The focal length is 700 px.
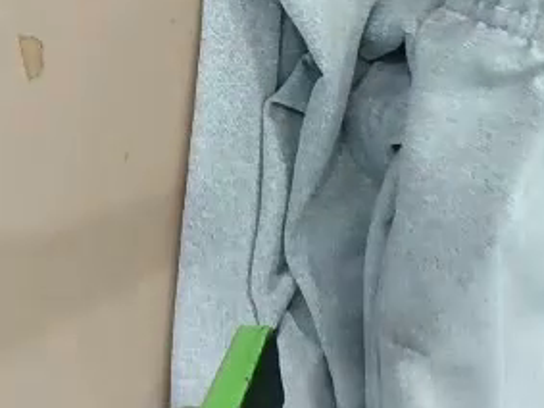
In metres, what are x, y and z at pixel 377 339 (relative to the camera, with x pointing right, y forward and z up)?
(0.035, 0.235, -0.047)

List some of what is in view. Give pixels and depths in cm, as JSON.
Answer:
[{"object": "pants", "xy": [489, 201], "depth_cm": 21.3}]

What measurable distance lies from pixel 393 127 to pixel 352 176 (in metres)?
0.026

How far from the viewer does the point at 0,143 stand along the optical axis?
0.183 meters

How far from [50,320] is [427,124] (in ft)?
0.433

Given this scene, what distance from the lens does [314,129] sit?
0.242m

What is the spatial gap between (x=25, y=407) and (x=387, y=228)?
13.0cm

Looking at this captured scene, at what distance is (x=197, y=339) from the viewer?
0.235 metres

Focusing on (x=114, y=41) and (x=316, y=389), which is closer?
(x=114, y=41)

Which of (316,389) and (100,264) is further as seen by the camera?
(316,389)

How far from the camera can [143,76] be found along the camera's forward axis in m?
0.206

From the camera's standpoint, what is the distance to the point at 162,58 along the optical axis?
0.684 ft

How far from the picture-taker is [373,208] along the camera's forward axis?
0.229 meters

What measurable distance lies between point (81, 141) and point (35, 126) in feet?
0.050

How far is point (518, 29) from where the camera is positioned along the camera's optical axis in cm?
21.0

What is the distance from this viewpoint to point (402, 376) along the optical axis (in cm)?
22.9

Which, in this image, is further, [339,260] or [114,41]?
[339,260]

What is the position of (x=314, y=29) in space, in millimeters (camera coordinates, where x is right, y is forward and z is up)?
(14, 229, 58)
